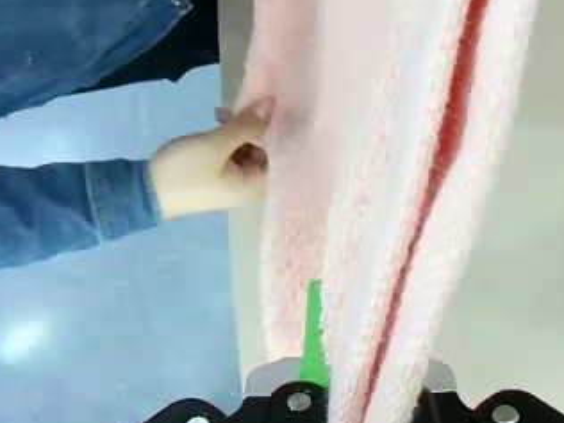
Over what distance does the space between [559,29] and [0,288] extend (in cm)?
262.3

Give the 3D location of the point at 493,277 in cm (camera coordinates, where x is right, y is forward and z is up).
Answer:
(19.1, 56.7, -6.3)

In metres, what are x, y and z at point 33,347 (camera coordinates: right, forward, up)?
(-1.085, 2.646, -0.600)

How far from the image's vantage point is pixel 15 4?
40.4cm

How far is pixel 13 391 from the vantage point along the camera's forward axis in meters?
2.909

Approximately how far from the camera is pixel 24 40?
0.428 metres

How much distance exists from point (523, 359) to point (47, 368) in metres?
2.479

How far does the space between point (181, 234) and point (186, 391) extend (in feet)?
2.067

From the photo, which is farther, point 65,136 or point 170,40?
point 65,136

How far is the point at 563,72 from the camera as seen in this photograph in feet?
1.551

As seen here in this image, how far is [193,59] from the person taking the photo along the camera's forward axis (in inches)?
26.38

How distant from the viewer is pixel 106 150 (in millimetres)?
1983

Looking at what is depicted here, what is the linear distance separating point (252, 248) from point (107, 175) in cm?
22.2

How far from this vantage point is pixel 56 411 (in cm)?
275.6

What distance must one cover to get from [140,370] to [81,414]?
582mm

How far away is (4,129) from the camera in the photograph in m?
2.228

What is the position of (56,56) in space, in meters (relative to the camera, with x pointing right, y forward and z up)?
(-0.175, 0.467, 0.115)

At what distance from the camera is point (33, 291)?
2.486 metres

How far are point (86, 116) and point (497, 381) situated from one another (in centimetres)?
166.8
